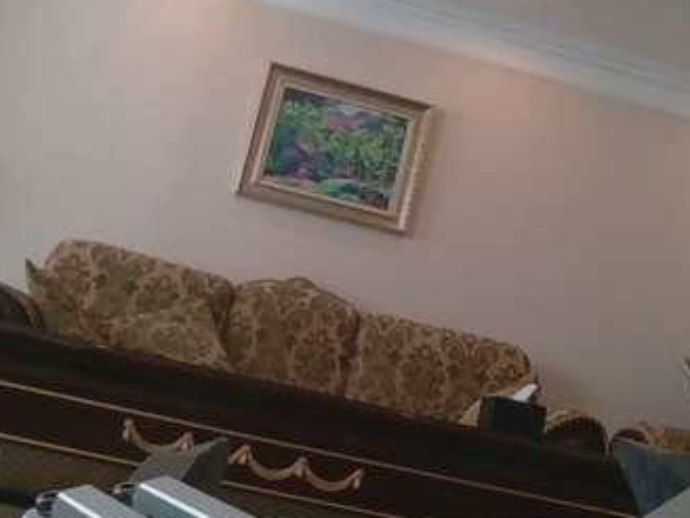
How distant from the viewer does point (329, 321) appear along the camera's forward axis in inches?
134.74

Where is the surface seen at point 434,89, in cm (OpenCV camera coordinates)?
(43.2, -81.2, 394.5)

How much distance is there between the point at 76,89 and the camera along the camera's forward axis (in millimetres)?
3756

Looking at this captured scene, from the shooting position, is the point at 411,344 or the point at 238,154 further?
the point at 238,154

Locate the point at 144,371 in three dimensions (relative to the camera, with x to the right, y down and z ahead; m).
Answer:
(-0.367, 0.208, 1.529)

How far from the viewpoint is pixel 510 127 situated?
12.980ft

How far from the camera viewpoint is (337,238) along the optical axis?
377.3cm

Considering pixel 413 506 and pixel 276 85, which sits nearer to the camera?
pixel 413 506

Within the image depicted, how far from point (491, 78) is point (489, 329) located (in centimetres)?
122.2

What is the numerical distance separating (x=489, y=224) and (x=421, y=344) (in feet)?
2.530

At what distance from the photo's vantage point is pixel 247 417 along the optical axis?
5.071ft

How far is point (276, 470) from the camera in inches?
60.77

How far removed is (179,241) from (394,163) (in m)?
1.041

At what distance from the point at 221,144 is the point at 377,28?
94.3cm

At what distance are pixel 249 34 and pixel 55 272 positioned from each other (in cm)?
143.4

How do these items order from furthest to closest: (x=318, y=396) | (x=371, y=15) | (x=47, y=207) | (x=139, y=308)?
1. (x=371, y=15)
2. (x=47, y=207)
3. (x=139, y=308)
4. (x=318, y=396)

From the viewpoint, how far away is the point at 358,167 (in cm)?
383.1

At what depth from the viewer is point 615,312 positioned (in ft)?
12.640

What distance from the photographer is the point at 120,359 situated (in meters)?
1.497

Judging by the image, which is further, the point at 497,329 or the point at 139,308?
the point at 497,329

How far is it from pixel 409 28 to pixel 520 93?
627 millimetres

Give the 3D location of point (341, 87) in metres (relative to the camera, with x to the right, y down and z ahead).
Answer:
(-0.011, -0.804, 3.883)

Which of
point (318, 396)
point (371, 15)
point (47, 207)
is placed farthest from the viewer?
point (371, 15)
